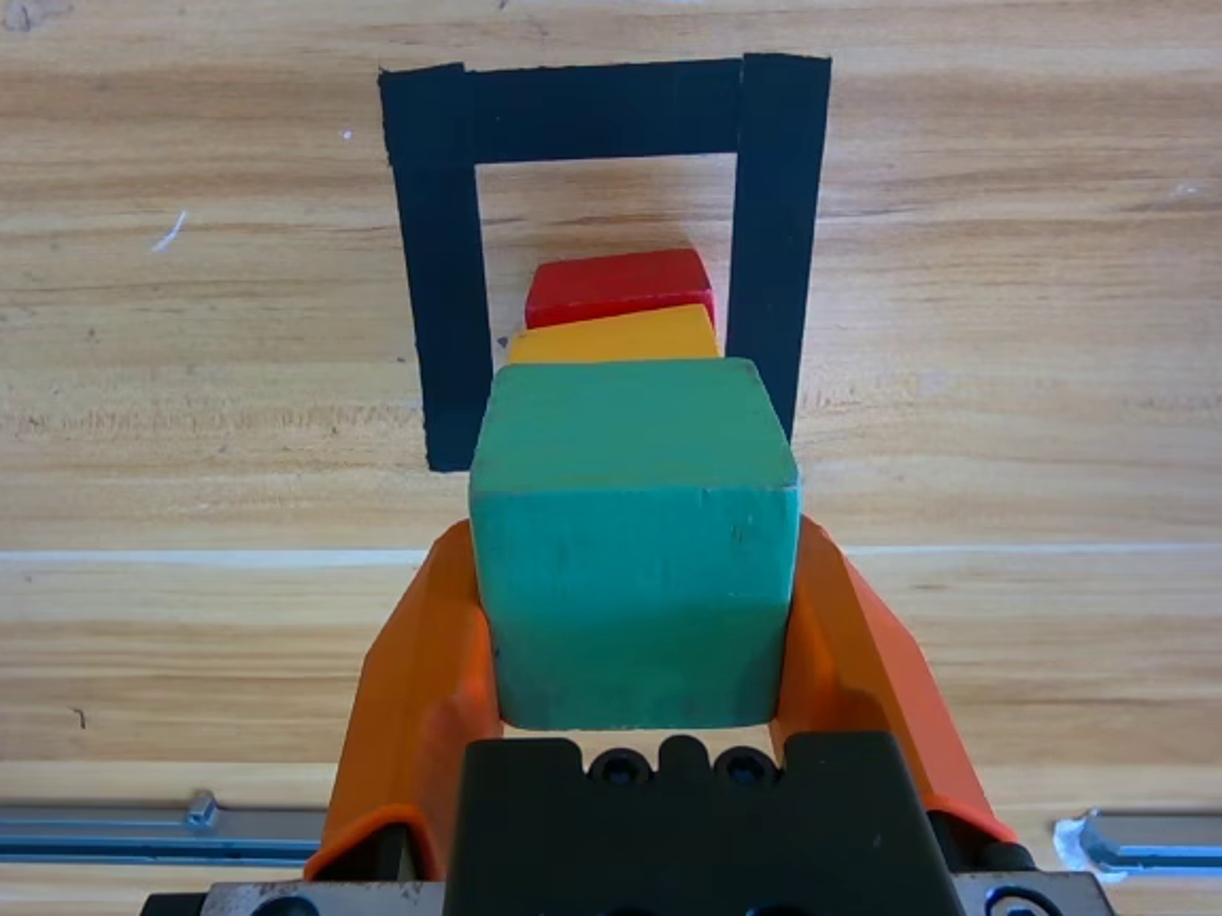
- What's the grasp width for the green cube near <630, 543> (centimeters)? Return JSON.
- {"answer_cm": 4.1}
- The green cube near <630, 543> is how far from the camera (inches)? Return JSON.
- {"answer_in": 4.2}
